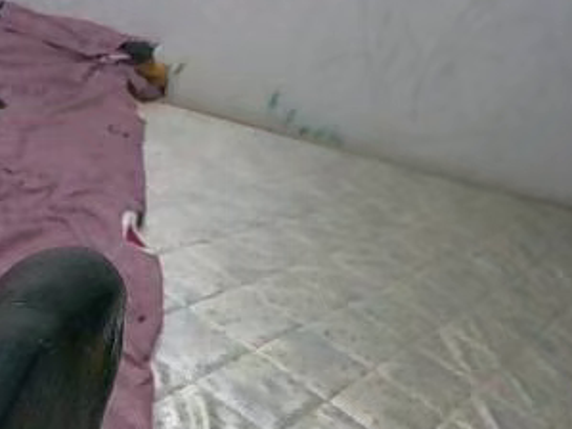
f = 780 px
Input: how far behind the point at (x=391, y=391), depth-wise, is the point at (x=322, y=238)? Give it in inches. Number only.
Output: 11.7
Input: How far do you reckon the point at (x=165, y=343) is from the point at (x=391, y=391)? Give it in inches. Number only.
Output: 9.7
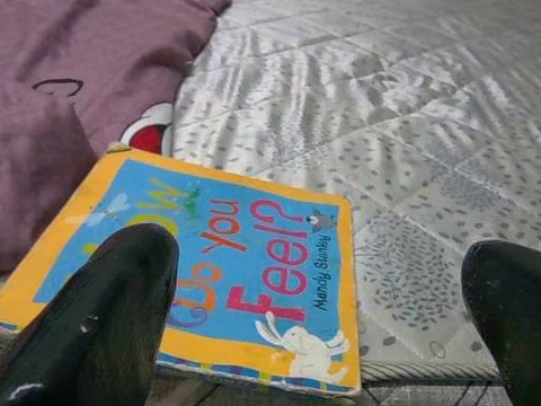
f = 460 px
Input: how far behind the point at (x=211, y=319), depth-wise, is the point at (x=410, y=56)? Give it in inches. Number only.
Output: 15.9
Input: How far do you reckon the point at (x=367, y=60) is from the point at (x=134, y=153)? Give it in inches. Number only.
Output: 15.2
